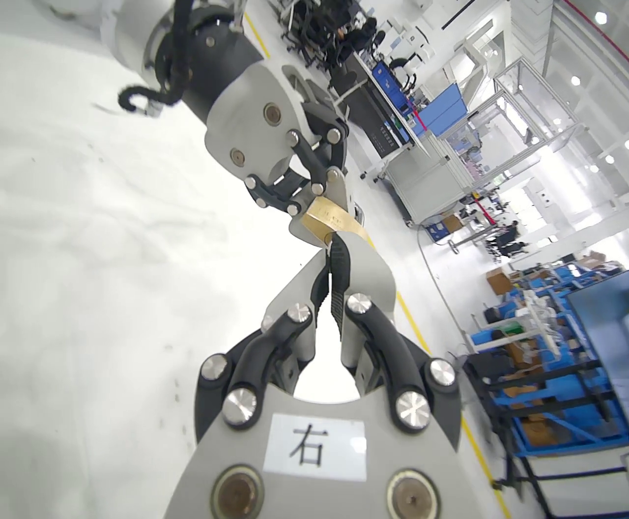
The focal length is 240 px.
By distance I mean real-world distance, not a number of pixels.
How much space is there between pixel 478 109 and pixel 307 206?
3412 millimetres

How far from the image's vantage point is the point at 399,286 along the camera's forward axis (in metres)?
2.147

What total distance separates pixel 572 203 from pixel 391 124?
17.117 ft

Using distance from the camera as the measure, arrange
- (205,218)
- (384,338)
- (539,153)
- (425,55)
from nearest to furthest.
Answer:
(384,338) < (205,218) < (539,153) < (425,55)

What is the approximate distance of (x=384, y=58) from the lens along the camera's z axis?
3385 mm

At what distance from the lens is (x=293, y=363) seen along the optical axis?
0.083 m

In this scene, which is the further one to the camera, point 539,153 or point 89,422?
point 539,153

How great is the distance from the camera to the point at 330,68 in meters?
3.995

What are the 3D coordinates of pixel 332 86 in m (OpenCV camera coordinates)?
(0.220, -2.515, 3.538)

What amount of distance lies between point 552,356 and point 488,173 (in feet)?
6.310

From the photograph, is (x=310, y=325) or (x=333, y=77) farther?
(x=333, y=77)

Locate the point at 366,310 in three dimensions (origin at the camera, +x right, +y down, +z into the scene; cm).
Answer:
(1.7, 2.1, 8.1)

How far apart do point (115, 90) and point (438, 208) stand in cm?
308.8

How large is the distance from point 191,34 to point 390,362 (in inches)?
7.02

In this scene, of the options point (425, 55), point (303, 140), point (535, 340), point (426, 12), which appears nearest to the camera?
point (303, 140)

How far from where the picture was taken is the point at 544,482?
170.6cm

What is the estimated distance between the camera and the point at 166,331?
0.238 m

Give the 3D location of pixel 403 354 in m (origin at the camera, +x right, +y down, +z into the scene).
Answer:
(0.025, 0.031, 0.069)

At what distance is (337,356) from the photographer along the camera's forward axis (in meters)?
0.371

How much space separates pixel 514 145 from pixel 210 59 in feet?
11.653

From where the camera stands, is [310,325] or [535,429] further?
[535,429]

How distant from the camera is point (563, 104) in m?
2.152

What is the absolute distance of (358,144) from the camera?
3.322 metres
